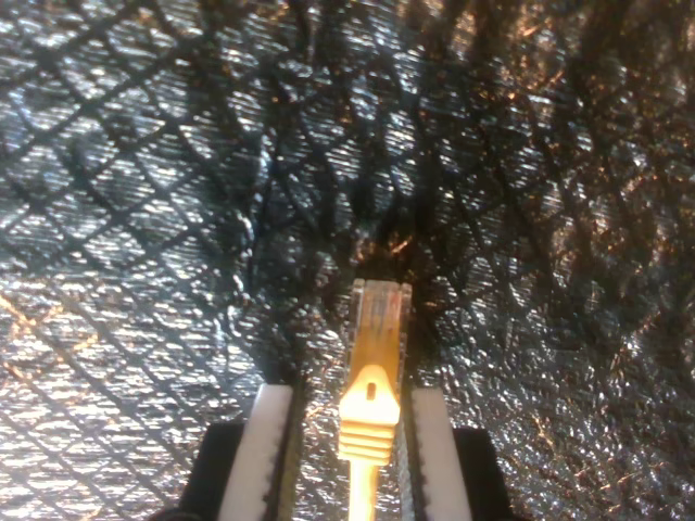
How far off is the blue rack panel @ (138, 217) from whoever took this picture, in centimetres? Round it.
I can't tell, because I don't see any blue rack panel.

Tell me the distance from the camera to pixel (3, 413). Report lengths in centimetres. Round it.
It's about 13 centimeters away.

Pixel (358, 128) closer than 20 centimeters to the lens?
yes

Locate the black mat and estimate the distance from the camera (centimetres).
(164, 217), 12 centimeters

